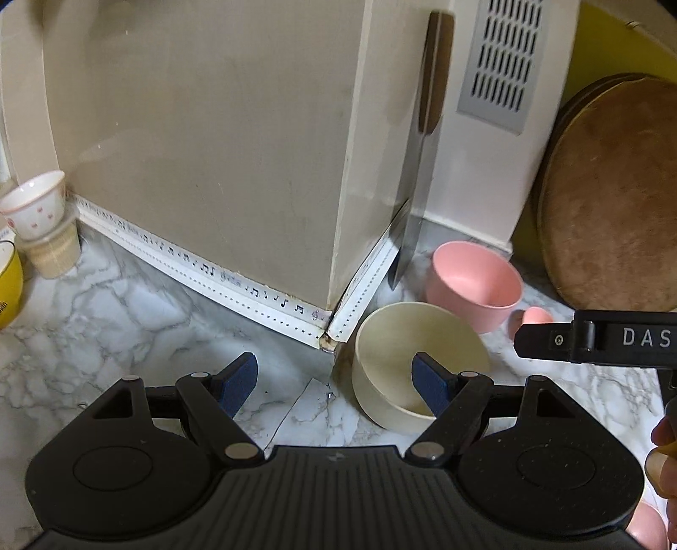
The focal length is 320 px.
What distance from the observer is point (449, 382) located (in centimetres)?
10.4

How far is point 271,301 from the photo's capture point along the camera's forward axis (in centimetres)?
25.0

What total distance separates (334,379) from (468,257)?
220 mm

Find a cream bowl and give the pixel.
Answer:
(406,356)

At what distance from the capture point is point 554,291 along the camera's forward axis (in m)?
0.40

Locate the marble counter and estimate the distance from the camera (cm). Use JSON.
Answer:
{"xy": [127, 322], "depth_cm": 28.4}

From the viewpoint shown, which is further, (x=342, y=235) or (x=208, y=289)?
(x=208, y=289)

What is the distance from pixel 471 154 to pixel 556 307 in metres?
0.25

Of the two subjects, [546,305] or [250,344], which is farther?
[546,305]

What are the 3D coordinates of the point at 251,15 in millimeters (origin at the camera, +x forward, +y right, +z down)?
(119, -44, -140)

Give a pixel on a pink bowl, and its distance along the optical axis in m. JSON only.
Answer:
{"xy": [476, 288], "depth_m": 0.369}

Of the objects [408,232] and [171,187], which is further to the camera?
[408,232]

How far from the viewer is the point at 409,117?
23.7 cm

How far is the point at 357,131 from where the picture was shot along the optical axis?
0.488 ft

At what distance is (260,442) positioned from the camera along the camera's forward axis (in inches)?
8.62

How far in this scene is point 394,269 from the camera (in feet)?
1.14

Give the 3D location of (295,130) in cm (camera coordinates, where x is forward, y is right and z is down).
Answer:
(15.5, -2.1, -8.0)

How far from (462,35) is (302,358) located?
370 mm

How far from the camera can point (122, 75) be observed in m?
0.18

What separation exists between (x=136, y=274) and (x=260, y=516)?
1.177ft
